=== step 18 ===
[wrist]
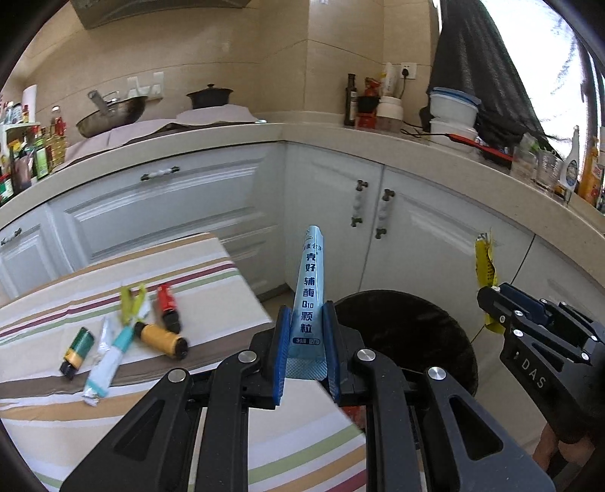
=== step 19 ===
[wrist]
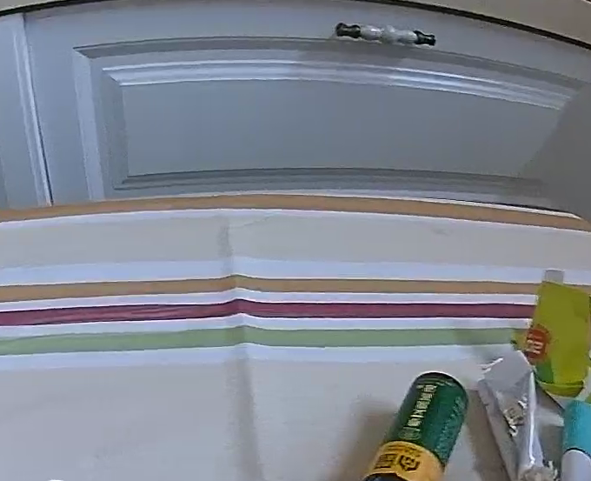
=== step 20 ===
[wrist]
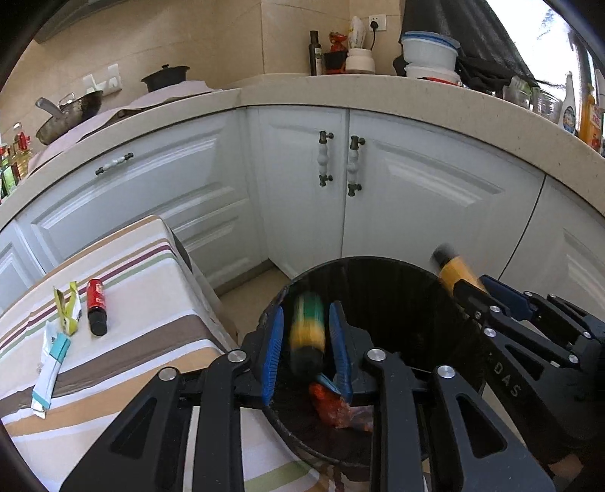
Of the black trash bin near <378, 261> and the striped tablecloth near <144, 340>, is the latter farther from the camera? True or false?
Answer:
False
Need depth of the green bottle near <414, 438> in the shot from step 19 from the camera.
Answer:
15.5 cm
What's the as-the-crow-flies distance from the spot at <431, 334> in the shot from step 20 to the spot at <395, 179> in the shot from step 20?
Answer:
25.5 cm
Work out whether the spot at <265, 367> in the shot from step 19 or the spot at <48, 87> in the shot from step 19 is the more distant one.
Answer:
The spot at <48, 87> in the shot from step 19
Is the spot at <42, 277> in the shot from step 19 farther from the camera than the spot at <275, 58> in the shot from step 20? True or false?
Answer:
False
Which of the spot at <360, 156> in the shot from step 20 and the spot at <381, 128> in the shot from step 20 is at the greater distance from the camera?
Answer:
The spot at <360, 156> in the shot from step 20
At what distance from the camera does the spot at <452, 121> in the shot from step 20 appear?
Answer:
21.0 cm
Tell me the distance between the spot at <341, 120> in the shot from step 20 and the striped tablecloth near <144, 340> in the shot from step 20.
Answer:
43.9 cm
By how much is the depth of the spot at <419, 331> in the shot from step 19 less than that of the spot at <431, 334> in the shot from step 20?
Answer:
6.2 cm
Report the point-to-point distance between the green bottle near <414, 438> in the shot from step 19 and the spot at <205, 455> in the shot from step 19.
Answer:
7.0 cm
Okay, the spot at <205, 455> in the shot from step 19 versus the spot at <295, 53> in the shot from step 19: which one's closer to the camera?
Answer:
The spot at <205, 455> in the shot from step 19
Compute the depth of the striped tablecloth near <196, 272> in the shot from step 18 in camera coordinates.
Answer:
30.4 cm
